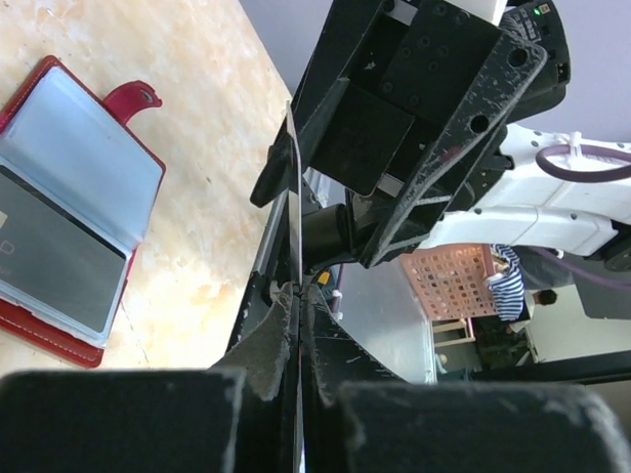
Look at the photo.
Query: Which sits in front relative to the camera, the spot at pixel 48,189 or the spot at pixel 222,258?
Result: That's the spot at pixel 48,189.
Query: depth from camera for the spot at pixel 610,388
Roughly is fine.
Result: Estimated at 155 inches.
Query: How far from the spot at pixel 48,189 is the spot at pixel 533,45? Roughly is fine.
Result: About 10 inches.
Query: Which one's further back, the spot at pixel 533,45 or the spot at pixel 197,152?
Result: The spot at pixel 197,152 is more distant.
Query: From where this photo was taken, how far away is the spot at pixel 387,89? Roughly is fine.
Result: The depth is 8 inches.
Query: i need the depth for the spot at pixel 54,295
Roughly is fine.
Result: The camera is 8 inches from the spot at pixel 54,295.
